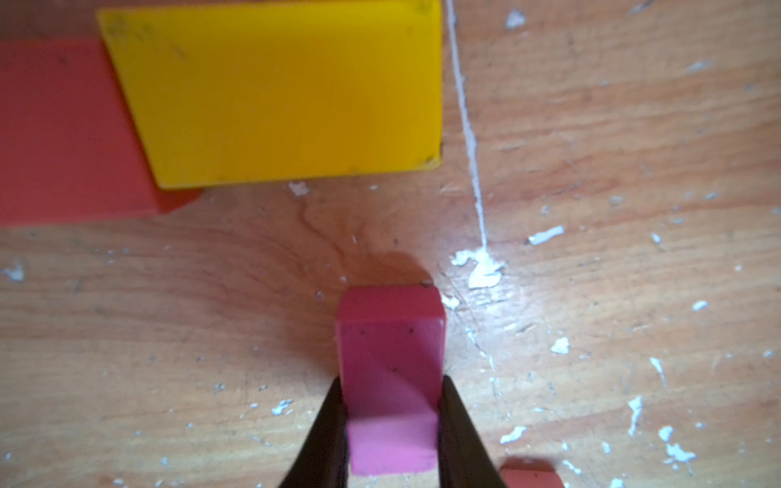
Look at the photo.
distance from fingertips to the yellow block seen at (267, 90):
9 cm
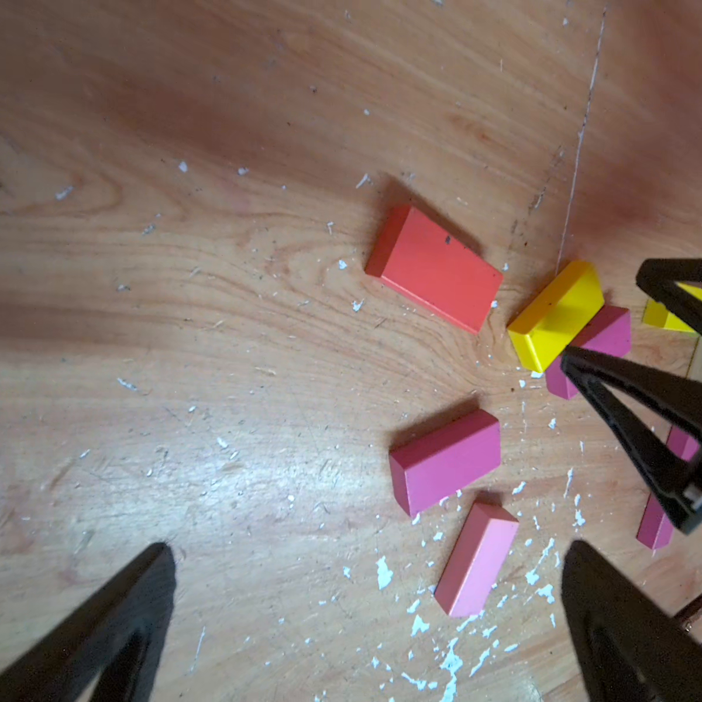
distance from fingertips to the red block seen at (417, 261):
10 cm
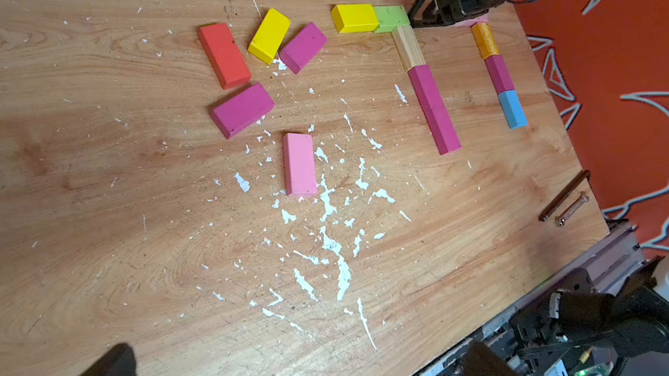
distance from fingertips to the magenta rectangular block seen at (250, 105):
26 cm
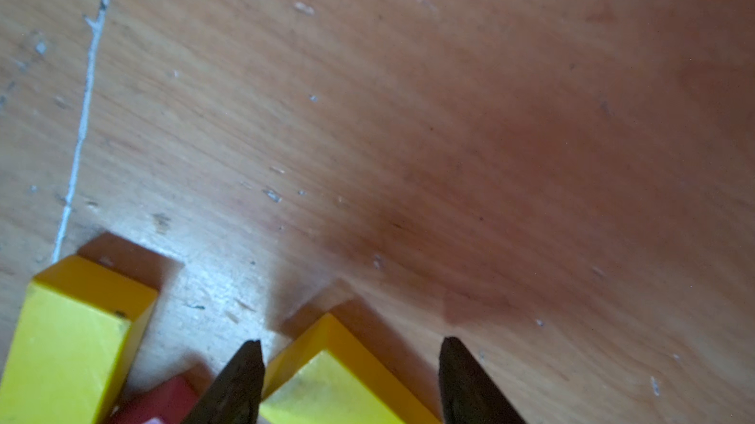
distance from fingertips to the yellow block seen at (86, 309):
8 cm
